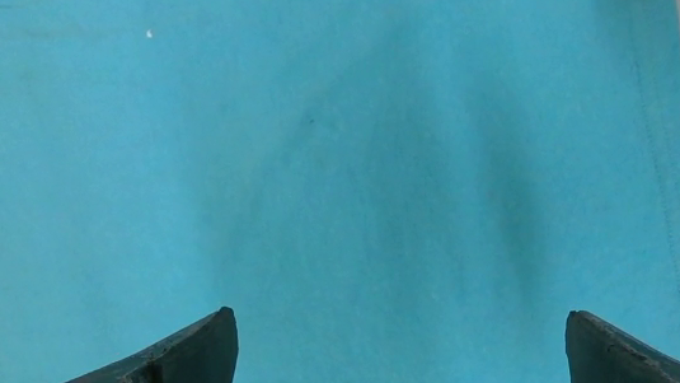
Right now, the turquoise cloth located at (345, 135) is 131mm from the gripper tips.
